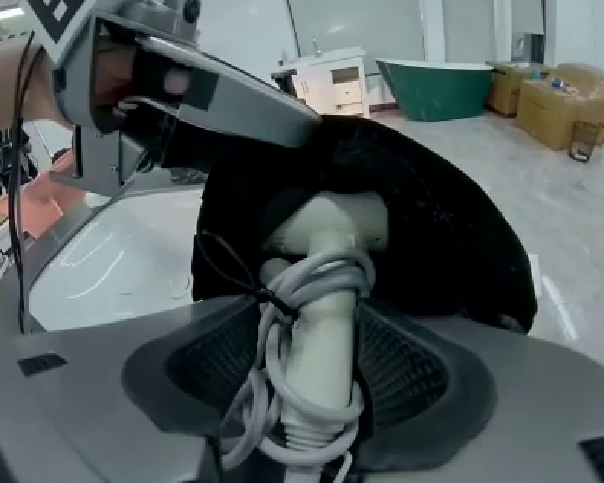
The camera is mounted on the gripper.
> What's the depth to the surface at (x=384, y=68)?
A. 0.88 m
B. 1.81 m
B. 1.81 m
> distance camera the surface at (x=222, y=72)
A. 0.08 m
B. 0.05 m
A. 0.08 m
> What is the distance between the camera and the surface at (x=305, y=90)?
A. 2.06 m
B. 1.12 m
A. 2.06 m
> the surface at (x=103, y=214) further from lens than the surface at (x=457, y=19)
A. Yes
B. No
B. No
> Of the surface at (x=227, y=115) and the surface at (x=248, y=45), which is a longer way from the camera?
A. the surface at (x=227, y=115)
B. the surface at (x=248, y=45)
B. the surface at (x=248, y=45)
